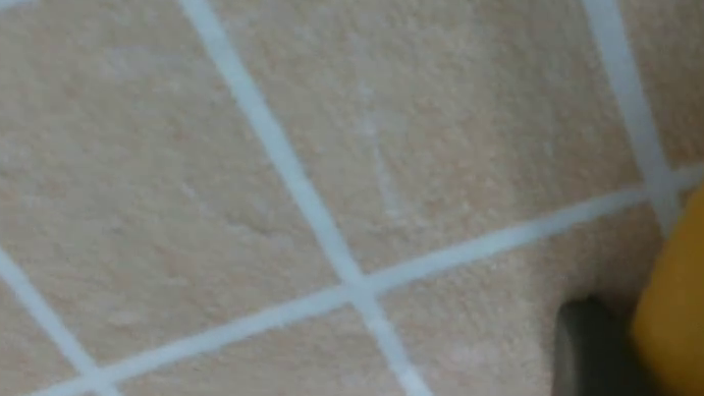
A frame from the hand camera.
Depth of the spot at pixel (x=20, y=388) from the viewer? No need to be exact. Answer: 0.13m
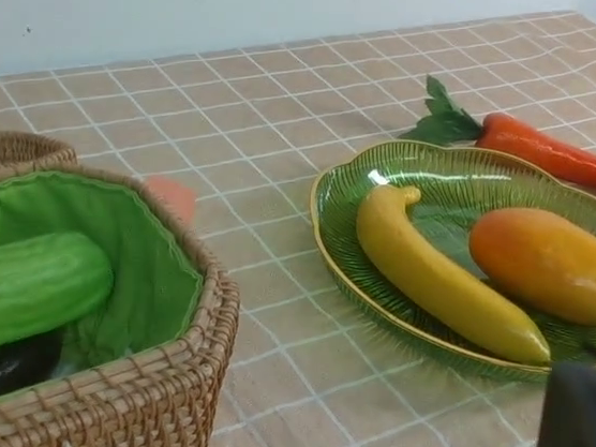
Depth of the spot at pixel (x=163, y=286) from the viewer? No need to be exact. Answer: 0.46m
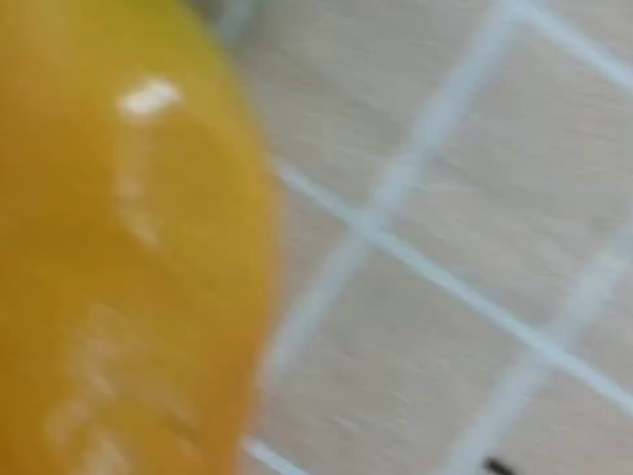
Depth of the spot at pixel (x=274, y=92) from the viewer? No need to be exact. Answer: 0.22m
